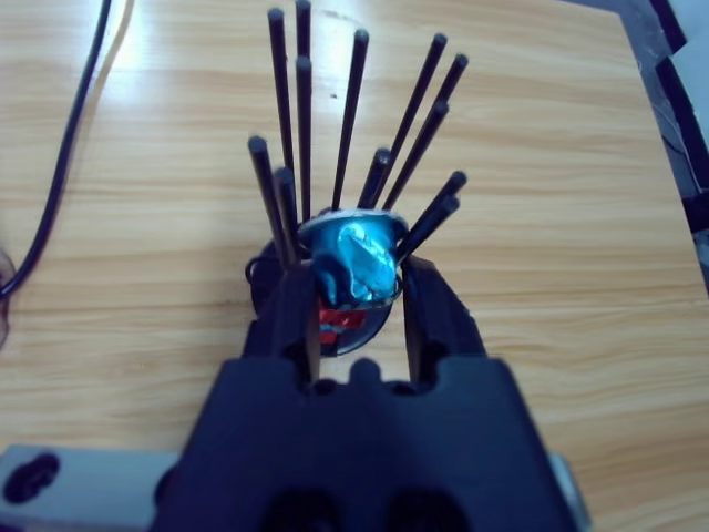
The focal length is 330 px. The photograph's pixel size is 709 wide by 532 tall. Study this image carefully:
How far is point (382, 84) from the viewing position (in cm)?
32.1

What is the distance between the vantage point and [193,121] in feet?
0.91

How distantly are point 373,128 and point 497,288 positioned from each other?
0.19m

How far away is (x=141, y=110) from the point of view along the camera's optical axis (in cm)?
27.1

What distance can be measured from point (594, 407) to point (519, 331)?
0.09 meters

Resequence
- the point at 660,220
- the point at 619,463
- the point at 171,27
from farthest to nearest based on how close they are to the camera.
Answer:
the point at 660,220
the point at 171,27
the point at 619,463

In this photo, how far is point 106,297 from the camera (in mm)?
234

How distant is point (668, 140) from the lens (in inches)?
58.74

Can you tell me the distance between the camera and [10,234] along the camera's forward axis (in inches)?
9.10

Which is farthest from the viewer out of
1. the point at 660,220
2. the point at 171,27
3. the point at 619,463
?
the point at 660,220

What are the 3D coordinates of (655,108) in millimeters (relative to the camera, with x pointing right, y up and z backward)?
(1393, 828, -1527)

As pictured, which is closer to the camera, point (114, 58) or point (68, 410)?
point (68, 410)

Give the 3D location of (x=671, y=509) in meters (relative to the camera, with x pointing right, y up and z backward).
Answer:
(0.268, -0.198, -0.271)

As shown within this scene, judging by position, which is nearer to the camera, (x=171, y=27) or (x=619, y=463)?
(x=619, y=463)

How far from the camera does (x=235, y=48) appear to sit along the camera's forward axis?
0.990 ft

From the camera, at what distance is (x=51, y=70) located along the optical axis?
26.5 cm

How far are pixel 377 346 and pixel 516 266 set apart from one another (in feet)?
0.49

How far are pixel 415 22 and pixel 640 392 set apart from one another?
42.7cm

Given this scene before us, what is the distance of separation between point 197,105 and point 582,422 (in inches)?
16.70

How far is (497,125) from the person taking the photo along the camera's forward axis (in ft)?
1.09

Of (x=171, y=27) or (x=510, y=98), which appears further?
(x=510, y=98)

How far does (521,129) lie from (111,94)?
0.38 m

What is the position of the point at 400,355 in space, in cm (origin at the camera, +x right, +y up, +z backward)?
(2.9, -5.9, -26.3)
